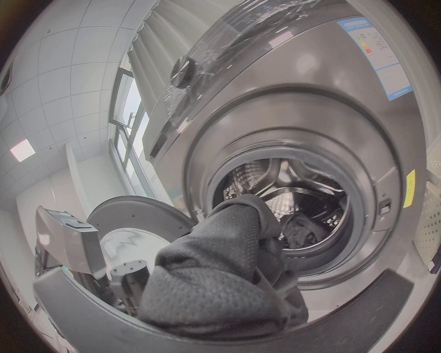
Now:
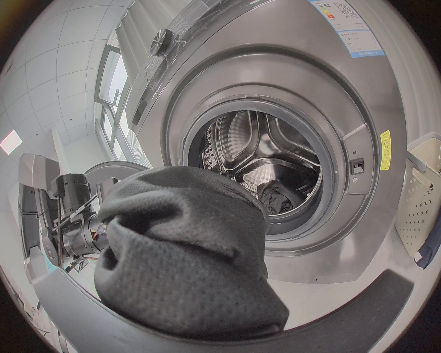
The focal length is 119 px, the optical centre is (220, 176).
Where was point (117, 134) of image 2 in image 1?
[131, 155]
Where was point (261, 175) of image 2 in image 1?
[280, 203]
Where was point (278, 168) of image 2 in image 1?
[298, 196]
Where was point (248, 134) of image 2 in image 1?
[266, 164]
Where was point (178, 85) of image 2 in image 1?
[202, 124]
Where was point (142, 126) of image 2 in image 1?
[161, 159]
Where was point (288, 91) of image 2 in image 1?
[326, 139]
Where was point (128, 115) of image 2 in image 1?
[146, 145]
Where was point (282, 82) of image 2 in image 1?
[320, 130]
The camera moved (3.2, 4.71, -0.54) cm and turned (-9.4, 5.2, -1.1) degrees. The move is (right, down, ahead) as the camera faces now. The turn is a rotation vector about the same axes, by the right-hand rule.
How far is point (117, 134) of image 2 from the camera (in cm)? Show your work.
Match in image 1: (131, 155)
Lens distortion: too large to triangulate
Estimated depth ≈ 206.3 cm
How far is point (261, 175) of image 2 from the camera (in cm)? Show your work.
Match in image 1: (280, 203)
Lens distortion: too large to triangulate
Estimated depth ≈ 52.6 cm
